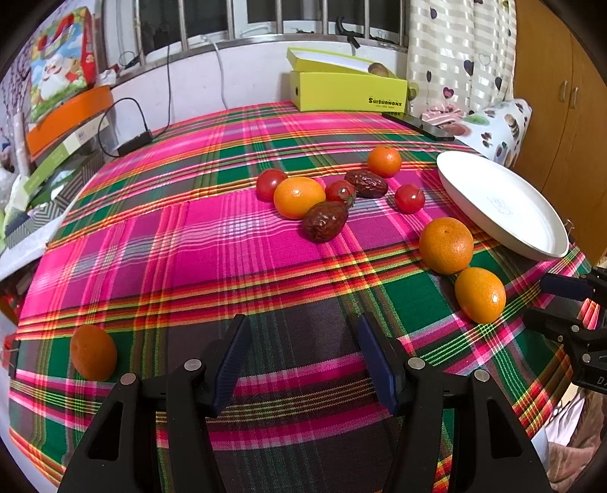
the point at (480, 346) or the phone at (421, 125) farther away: the phone at (421, 125)
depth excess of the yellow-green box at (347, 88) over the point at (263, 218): 9.0 inches
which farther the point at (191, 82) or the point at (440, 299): the point at (191, 82)
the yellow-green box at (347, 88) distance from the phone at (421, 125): 7.2 inches
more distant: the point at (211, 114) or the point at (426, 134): the point at (211, 114)
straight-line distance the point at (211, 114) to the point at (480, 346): 27.7 inches
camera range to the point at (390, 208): 7.7 inches
